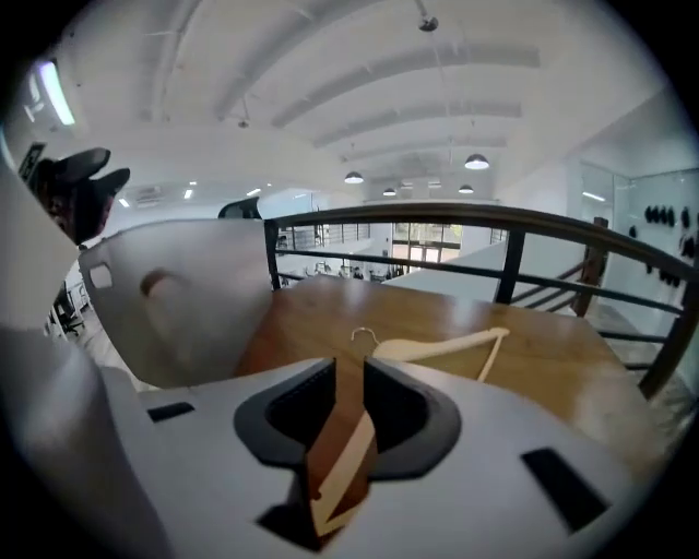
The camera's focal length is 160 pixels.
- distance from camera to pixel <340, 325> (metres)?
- Approx. 0.36m.
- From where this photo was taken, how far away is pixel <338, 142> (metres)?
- Approx. 4.17m.
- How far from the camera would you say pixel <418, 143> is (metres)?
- Approx. 3.89m.
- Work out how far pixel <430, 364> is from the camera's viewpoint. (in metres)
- Approx. 0.23m.
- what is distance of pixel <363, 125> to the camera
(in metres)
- Approx. 3.38m.
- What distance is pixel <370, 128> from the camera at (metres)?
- Approx. 3.38m.
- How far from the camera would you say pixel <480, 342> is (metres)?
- Approx. 0.25m.
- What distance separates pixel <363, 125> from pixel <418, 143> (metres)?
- Approx. 1.78m.
